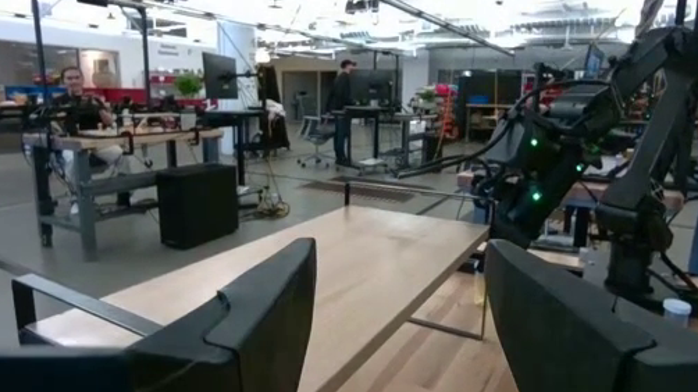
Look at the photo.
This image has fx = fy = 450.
[request] Where along the depth axis is the spot at (84,181), counting from the camera?
(1) 632 cm (2) 2808 cm (3) 299 cm (4) 1332 cm
[reply] 3
[request] Where along the depth axis is the spot at (409,57), counting from the camera?
(1) 481 cm (2) 4076 cm (3) 1999 cm (4) 981 cm
[reply] 1
[request] Where along the depth axis is the spot at (198,188), counting from the camera?
(1) 327 cm (2) 153 cm (3) 34 cm (4) 72 cm
[reply] 1
[request] Where along the depth axis is the spot at (567,334), counting from the camera?
(1) 14 cm (2) 7 cm
[reply] 2
[request] Where along the depth axis is the spot at (385,42), counting from the camera?
(1) 712 cm (2) 477 cm (3) 1062 cm
[reply] 2
[request] Where along the depth axis is the spot at (14,24), counting from the camera?
(1) 436 cm (2) 280 cm (3) 180 cm (4) 115 cm
[reply] 1
[request] How far is the spot at (149,241) from me, looking through this camera?
(1) 331 cm (2) 516 cm
[reply] 1
[request] What is the direct line distance between the spot at (385,42) and the spot at (149,241)?
(1) 67 cm (2) 144 cm (3) 32 cm (4) 306 cm
[reply] 4
